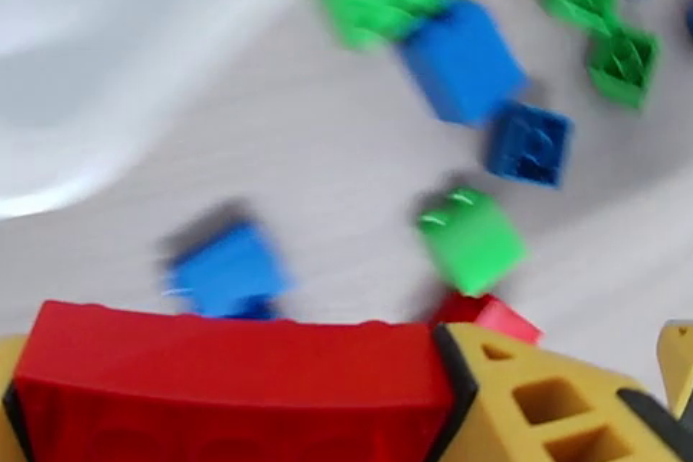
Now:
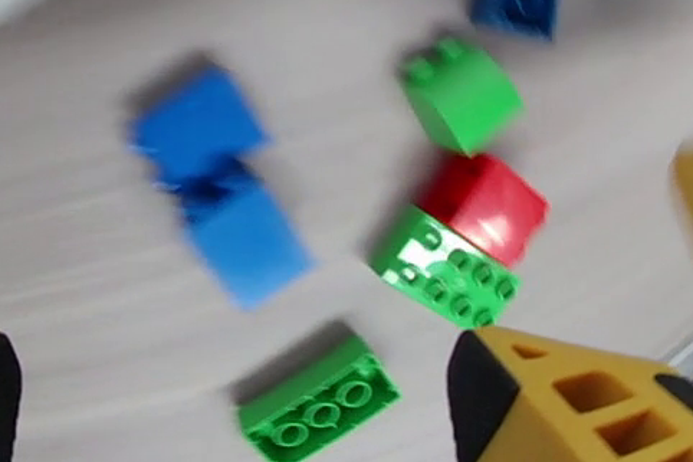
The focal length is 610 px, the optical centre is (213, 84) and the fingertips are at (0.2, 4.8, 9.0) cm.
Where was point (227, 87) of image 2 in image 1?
[256, 240]
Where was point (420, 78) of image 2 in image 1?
[434, 224]
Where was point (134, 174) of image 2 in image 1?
[169, 308]
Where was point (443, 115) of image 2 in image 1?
[452, 262]
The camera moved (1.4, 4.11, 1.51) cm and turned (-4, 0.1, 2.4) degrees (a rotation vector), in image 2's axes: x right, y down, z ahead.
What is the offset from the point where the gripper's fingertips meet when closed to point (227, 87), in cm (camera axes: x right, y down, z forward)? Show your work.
Match in image 1: (256, 240)
Lens distortion: small
With the camera's turn undone = (256, 240) rotated by (4, -0.1, -2.4) degrees = (260, 193)
Shift in y = 193 - 87 = 106 px
Pixels from centre = 193 - 84 = 109 px
Depth = (focal length · move down - pixels from centre · move ahead) / shift = (610 · 4.11 - 109 · 1.51) / 106 = (2507.1 - 164.59) / 106 = 2342.51 / 106 = 22.1 cm
Right of the camera = (x - centre x) · depth / focal length = (227 - 213) · 22.1 / 610 = 0.5 cm
Down from the camera = (y - centre y) · depth / focal length = (87 - 84) · 22.1 / 610 = 0.1 cm
From the fingertips = (right, down, depth) - fingertips = (0.5, 0.1, 22.1) - (0.2, 4.8, 9.0) = (0.3, -4.7, 13.1) cm
If I closed now, would that point be between the fingertips? no
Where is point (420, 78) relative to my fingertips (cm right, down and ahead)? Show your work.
Match in image 1: (434, 224)
Lens distortion: too large to triangulate
Depth ≈ 22.2 cm
Right of the camera ≈ 7.9 cm
Down from the camera ≈ -0.2 cm
From the fingertips = (right, down, depth) - fingertips = (7.9, -0.2, 22.2) - (0.2, 4.8, 9.0) = (7.7, -5.0, 13.2) cm
If I closed now, would that point be between the fingertips? no
